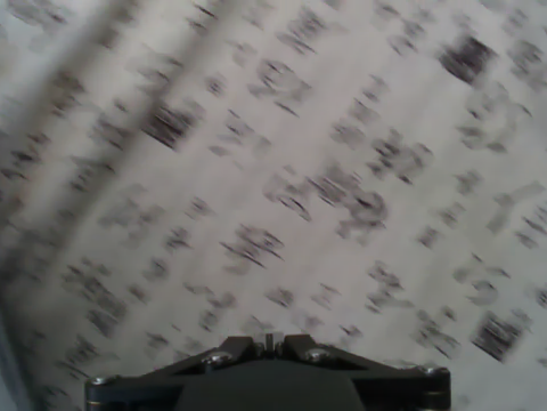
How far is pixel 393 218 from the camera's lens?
15.55 inches

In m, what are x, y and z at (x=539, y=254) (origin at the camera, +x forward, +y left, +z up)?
(0.392, -0.202, -0.037)

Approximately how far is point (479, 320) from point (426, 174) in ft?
0.390

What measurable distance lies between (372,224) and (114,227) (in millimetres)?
200

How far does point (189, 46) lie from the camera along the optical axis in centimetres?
39.3

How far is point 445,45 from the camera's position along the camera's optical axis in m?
0.389

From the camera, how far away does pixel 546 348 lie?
395 mm

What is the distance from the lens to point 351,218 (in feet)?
1.300

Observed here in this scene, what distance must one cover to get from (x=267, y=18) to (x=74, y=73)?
0.153 m

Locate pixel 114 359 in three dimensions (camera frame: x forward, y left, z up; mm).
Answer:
(407, 125, -120)

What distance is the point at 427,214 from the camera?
0.394 m

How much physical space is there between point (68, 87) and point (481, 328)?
0.366m

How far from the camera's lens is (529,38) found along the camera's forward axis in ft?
1.267

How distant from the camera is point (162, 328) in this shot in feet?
1.330

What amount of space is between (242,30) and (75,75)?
13.2 centimetres

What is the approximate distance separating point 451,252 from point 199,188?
20.0 cm

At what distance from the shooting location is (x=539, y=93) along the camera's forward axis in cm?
38.7

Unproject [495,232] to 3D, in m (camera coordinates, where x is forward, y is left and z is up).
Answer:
(0.393, -0.169, -0.020)
